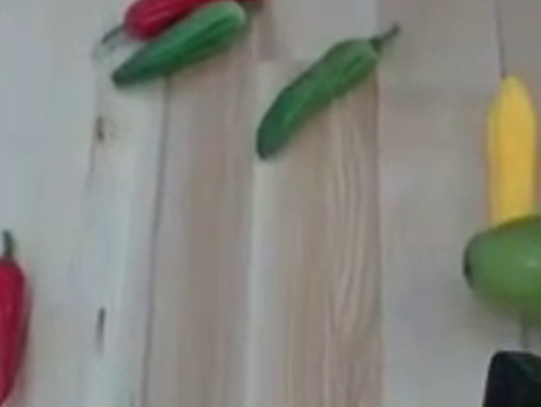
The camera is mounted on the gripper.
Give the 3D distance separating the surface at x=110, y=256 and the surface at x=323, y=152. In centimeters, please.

Approx. 8.4 centimeters.

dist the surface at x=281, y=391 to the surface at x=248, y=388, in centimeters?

Approx. 1.1 centimeters.

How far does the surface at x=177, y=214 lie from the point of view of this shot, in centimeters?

Approx. 32.3 centimeters.

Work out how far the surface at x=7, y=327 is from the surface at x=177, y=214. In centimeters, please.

Approx. 7.2 centimeters.

